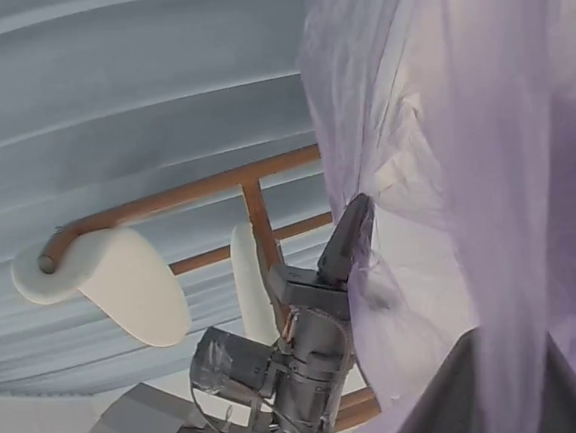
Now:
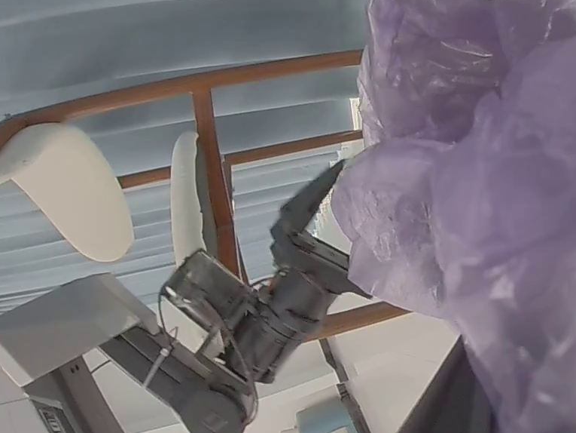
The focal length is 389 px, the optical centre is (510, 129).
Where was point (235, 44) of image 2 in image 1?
[273, 124]
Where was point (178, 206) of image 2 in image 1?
[247, 301]
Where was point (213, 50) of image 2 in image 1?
[252, 132]
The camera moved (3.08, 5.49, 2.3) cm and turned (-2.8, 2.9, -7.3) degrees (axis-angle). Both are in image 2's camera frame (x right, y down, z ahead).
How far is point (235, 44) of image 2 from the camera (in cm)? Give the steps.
Match in image 1: (273, 124)
Lens distortion: too large to triangulate
Depth ≈ 60.3 cm
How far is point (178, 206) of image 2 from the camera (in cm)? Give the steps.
Match in image 1: (247, 301)
Lens distortion: too large to triangulate
Depth ≈ 39.1 cm
